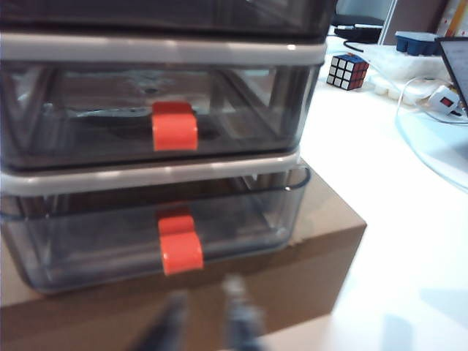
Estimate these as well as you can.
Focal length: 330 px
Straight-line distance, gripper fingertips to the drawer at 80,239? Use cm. 8.7
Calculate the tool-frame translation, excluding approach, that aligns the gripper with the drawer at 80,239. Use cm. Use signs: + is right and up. [-6.4, -2.0]
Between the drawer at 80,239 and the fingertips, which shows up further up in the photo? the drawer at 80,239
